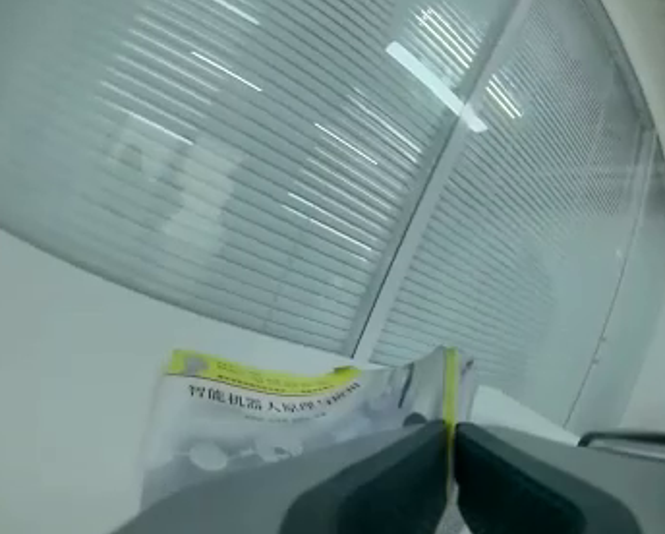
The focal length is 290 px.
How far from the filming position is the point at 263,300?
0.493m

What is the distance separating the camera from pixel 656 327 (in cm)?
110.2

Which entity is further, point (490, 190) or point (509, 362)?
point (509, 362)

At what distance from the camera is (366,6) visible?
1.425 ft

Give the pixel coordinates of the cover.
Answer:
[267, 407]

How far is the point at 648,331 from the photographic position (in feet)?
3.436

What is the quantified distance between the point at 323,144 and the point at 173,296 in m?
0.327

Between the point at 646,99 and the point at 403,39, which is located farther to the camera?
the point at 646,99

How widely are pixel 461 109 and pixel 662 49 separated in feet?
5.583

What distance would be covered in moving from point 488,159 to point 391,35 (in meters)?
0.324

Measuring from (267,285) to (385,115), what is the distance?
1.154 feet

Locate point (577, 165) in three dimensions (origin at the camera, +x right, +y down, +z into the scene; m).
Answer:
(0.711, -0.329, 0.647)

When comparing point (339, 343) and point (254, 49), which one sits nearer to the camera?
point (254, 49)

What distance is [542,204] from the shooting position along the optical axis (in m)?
0.625

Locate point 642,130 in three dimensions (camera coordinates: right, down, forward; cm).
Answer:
(135.4, -68.5, 76.7)

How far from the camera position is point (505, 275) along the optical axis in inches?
24.58

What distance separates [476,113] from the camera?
52.3 centimetres

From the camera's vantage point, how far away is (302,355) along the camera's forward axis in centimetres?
46.1
